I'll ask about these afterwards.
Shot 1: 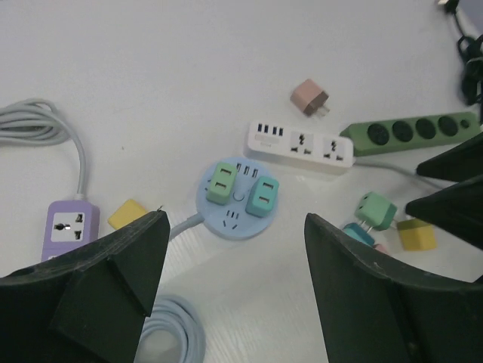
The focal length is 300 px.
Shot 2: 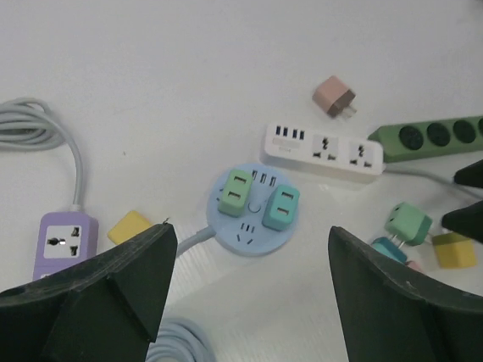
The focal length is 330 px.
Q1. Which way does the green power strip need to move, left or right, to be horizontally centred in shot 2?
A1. Left

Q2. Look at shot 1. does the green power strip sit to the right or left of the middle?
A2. Right

